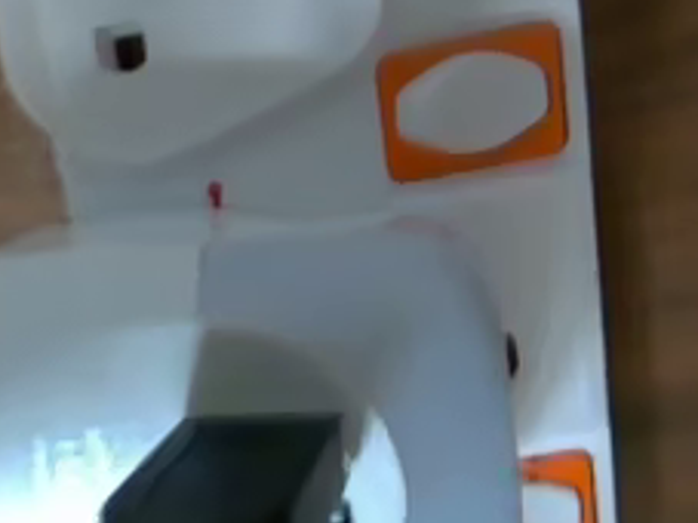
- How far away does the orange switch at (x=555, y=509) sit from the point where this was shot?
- Roughly 5.5 in
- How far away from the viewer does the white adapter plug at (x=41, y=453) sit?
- Roughly 4.0 in
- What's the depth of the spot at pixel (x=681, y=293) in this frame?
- Roughly 6.1 in
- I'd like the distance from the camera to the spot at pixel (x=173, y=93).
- Roughly 4.9 in
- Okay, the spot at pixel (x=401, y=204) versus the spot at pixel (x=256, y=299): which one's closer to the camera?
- The spot at pixel (x=256, y=299)
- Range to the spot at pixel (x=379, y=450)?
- Roughly 3.9 in
